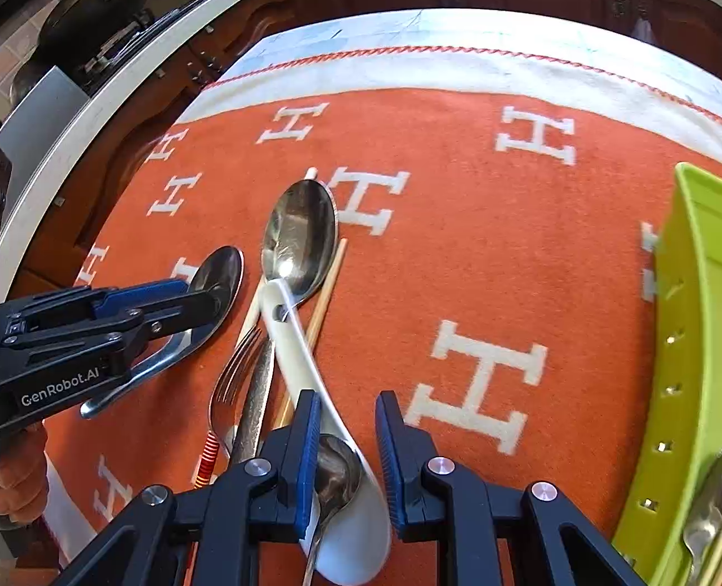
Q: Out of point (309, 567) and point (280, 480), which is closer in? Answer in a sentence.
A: The nearer one is point (280, 480).
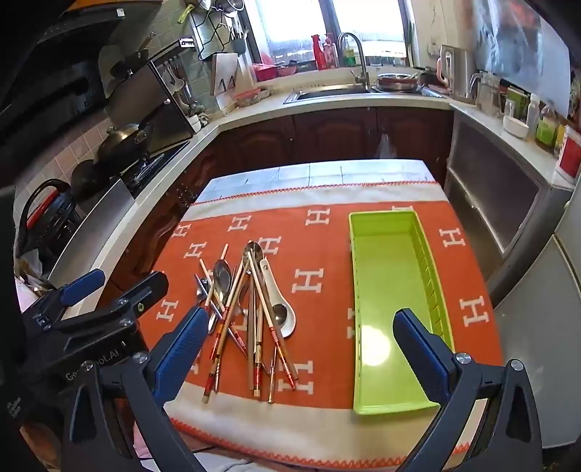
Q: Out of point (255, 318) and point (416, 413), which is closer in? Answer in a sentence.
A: The nearer one is point (416, 413).
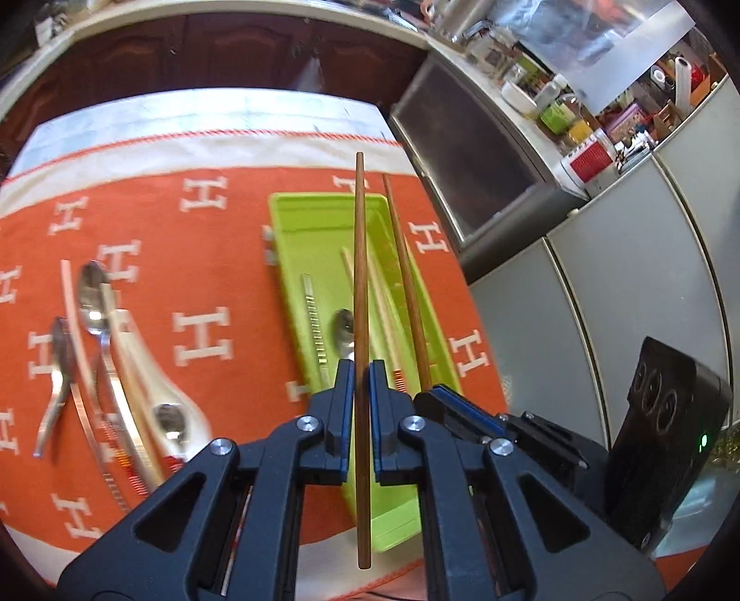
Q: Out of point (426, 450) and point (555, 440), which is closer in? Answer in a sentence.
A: The nearer one is point (426, 450).
